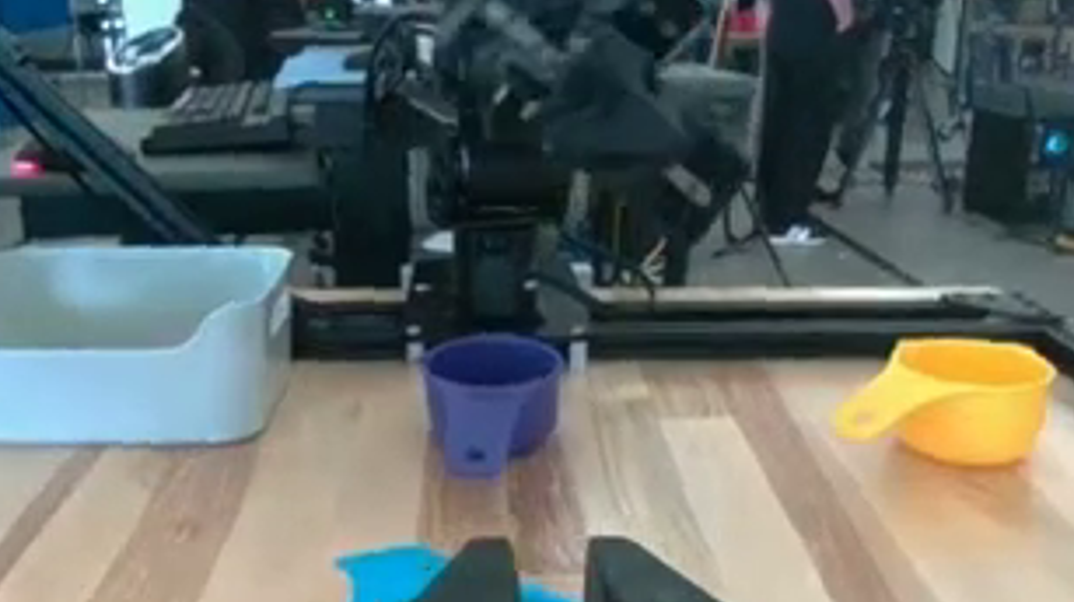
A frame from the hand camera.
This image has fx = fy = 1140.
Please estimate the real-world length of the yellow cup at <963, 390>, taking its longest visible dimension.
Options: 23.2 centimetres | 10.9 centimetres
-> 10.9 centimetres
I want to know how far the yellow cup at <963, 390> is from the camera.
Options: 28.3 centimetres | 57.7 centimetres
-> 57.7 centimetres
